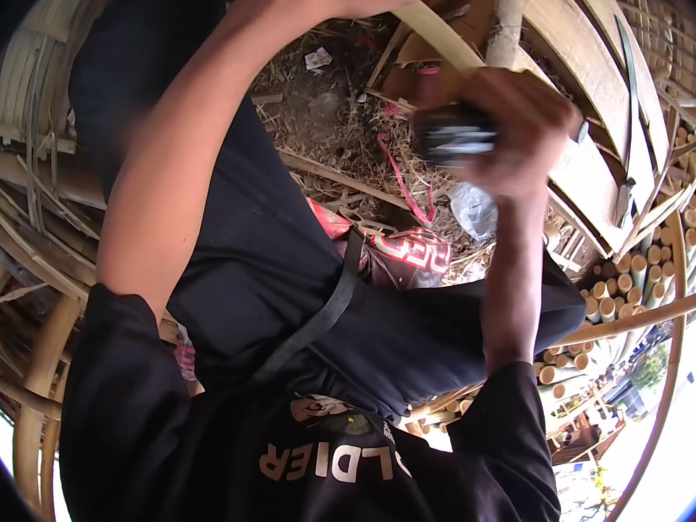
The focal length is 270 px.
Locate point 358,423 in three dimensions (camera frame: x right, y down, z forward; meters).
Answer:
(0.008, 0.139, 0.198)

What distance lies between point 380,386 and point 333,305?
164 mm

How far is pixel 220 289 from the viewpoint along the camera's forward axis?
23.2 cm

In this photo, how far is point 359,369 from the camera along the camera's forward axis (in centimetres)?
32.2

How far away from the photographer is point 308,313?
0.265 metres

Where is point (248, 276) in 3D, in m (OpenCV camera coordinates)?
(-0.093, 0.014, 0.236)

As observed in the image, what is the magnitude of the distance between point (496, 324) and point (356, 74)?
0.503 meters

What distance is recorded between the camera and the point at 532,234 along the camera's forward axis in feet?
0.604

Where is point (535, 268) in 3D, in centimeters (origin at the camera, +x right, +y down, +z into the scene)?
(18.2, 0.8, 21.4)

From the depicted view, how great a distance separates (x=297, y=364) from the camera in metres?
0.293

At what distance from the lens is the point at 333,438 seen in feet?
0.565

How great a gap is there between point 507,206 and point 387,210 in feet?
1.559

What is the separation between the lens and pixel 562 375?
113.1cm

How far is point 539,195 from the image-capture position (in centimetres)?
15.4

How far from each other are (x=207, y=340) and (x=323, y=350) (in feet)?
0.435

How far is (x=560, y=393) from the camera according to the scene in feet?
3.063
